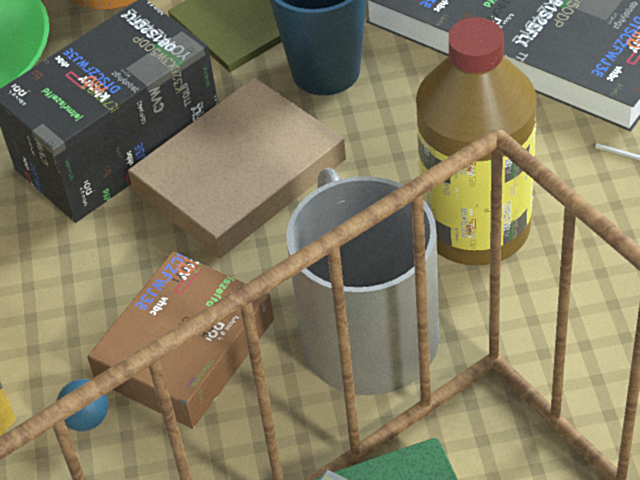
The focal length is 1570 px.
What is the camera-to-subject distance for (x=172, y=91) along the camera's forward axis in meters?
0.992

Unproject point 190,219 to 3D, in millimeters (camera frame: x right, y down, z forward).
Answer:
(-79, -13, 967)

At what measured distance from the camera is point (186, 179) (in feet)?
3.235

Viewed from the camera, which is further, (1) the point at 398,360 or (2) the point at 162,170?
(2) the point at 162,170

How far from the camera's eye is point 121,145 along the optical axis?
0.986 metres

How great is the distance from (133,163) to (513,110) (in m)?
0.264

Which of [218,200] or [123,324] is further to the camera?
[218,200]

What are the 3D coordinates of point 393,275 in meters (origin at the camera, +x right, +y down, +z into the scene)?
(0.044, 0.021, 0.934)

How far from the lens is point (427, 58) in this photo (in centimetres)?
106.8

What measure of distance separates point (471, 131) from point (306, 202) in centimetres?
9.9

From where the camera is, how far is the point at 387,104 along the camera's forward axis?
3.423ft

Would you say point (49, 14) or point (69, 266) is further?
point (49, 14)

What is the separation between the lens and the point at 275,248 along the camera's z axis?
973mm

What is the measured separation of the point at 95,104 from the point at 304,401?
0.744 ft

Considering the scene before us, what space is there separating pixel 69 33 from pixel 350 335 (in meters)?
0.376

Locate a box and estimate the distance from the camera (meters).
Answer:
(105, 106), 0.962 meters

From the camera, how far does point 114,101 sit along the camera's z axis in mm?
965

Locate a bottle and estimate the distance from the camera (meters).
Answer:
(460, 118), 0.866 meters

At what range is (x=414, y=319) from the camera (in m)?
0.859
